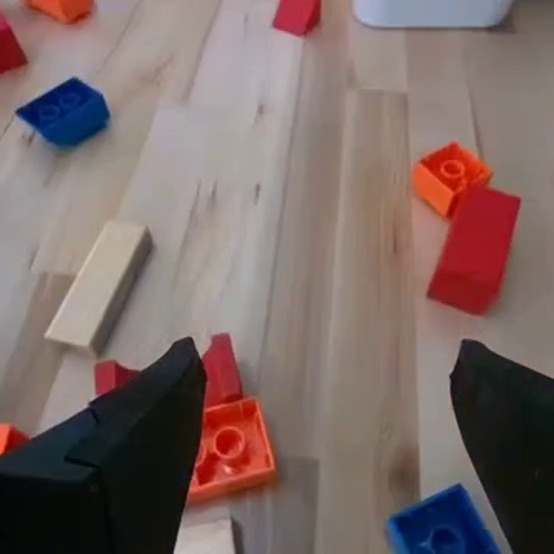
gripper tip distance to the small red block near (219, 370): 11.0 cm
